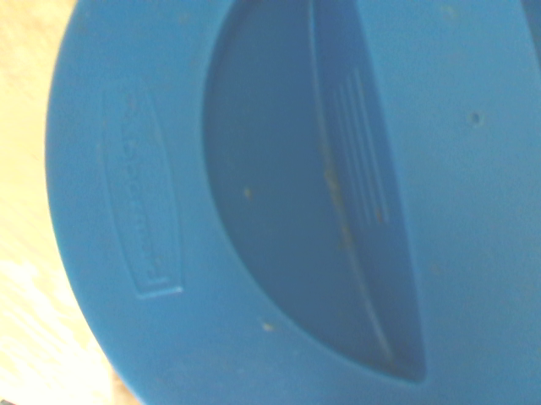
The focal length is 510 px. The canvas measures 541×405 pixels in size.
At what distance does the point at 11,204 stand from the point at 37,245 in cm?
4.0

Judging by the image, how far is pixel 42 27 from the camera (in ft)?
0.922

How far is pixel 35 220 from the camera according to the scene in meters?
0.366

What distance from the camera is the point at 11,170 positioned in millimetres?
334

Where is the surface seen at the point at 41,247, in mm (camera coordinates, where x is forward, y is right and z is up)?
(376, -167, -36)

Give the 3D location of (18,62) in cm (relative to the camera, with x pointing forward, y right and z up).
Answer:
(29.0, -14.2, 7.6)

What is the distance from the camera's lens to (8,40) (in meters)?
0.280

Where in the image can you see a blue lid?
[279,203]

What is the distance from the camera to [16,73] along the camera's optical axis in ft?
0.964

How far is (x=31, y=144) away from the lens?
12.86 inches

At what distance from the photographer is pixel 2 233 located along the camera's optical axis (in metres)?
0.363

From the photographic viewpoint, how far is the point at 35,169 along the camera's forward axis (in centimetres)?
33.9
